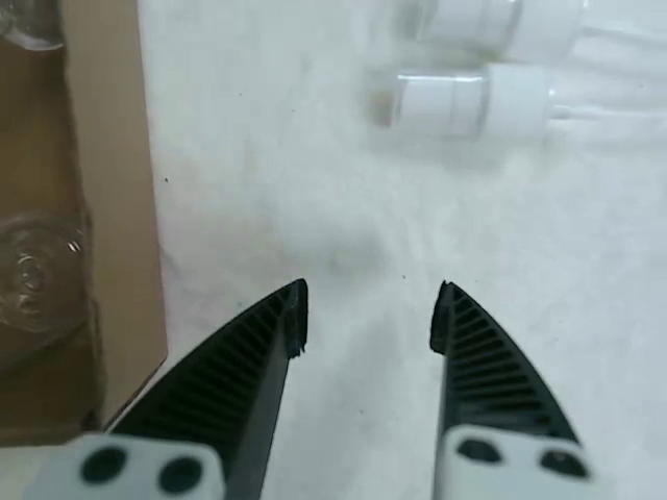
The distance from the camera to pixel 356,336 comes out to 15.1 centimeters.
The real-world distance between pixel 579,146 and the box at 104,188 is approximately 13.3 centimeters.
From the lens, the box at 104,188 is about 10.3 centimeters away.
The distance from the camera to pixel 648,409 minus the distance to pixel 47,78 comes out to 2.2 centimeters.
The range from the camera to pixel 356,116 is 14.2 centimeters.
The z-distance from the camera to pixel 203,316 is 14.8 centimeters.
